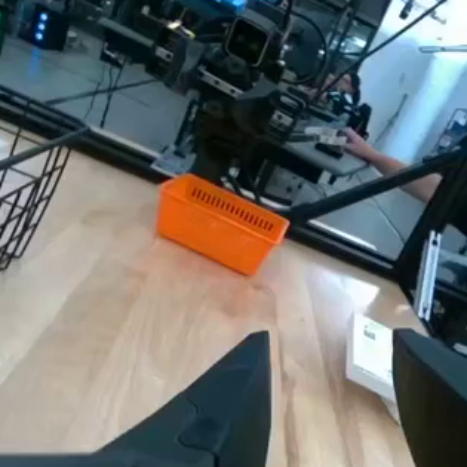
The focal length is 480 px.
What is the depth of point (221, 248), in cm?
56.2
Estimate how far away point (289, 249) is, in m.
0.73
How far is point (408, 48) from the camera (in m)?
3.95
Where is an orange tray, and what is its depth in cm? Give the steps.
Position in the image: (209, 218)
Edge pixels: (161, 197), (270, 248)
Span in the image = sqrt((270 - 161)**2 + (248 - 197)**2) = 120 px
Real span ~ 13.5 cm
Depth = focal length * real span / span in the image = 480 * 13.5 / 120 = 54.0 cm
